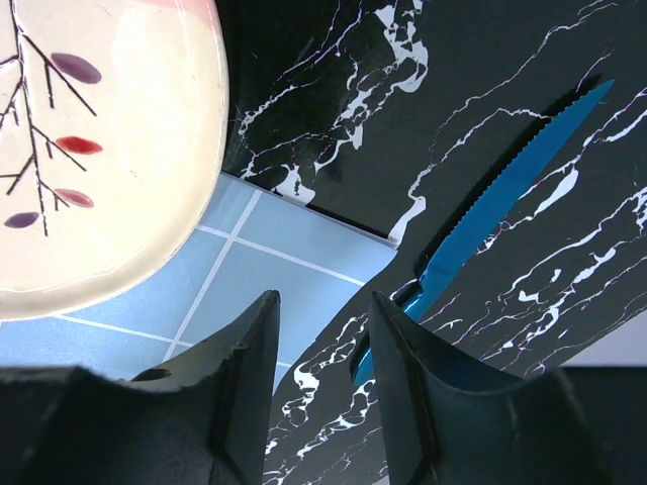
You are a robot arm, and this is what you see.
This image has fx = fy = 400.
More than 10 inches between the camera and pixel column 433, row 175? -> No
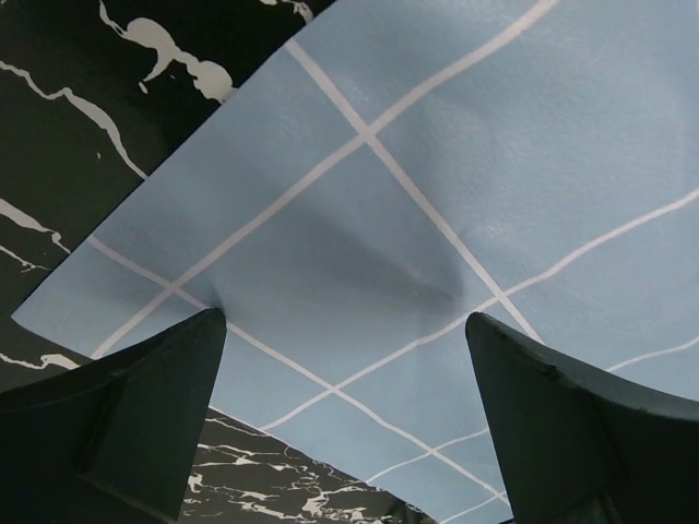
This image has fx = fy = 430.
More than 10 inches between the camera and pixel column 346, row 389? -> No
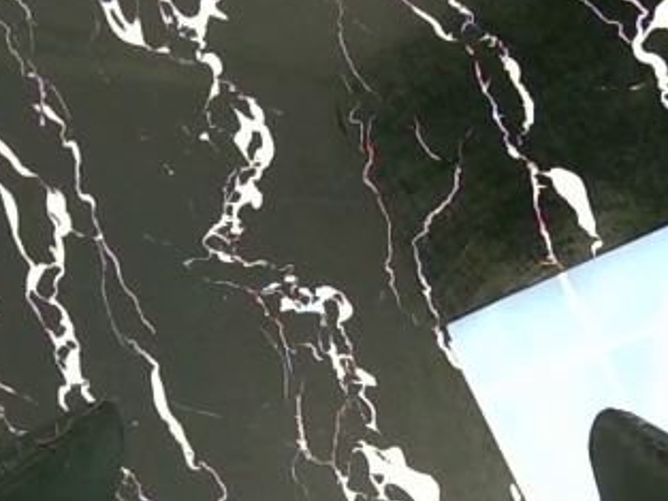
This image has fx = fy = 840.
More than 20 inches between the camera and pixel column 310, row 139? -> No
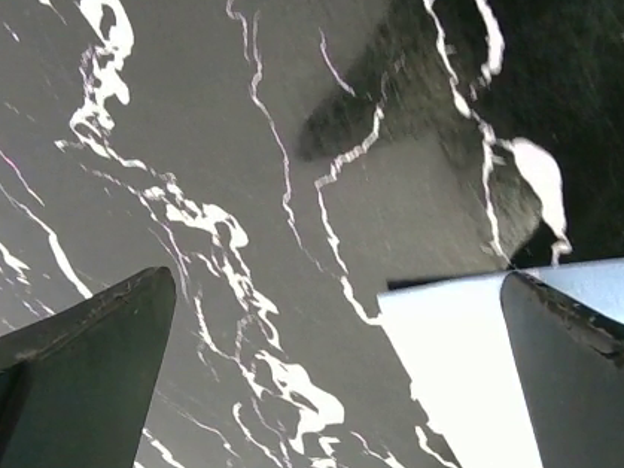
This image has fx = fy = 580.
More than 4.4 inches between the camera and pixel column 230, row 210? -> Yes
